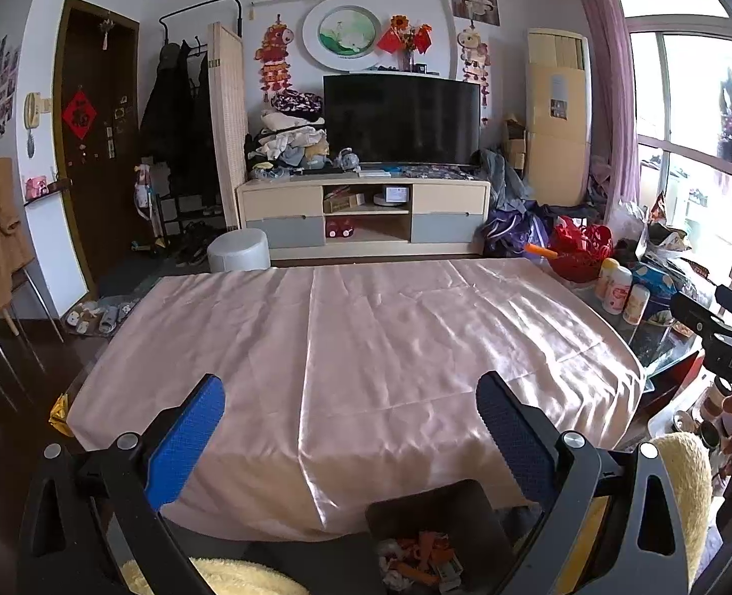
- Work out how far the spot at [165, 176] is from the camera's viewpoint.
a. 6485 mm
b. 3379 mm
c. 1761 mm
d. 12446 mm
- c
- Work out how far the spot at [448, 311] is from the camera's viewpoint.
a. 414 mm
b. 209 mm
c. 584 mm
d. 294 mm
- c
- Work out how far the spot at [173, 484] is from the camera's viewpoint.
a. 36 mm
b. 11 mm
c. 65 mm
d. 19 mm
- c
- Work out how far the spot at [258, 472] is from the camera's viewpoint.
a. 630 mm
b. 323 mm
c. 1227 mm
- b
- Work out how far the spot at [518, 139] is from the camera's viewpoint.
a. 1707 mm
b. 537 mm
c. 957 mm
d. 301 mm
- a
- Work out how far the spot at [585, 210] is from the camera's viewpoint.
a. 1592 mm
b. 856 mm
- a
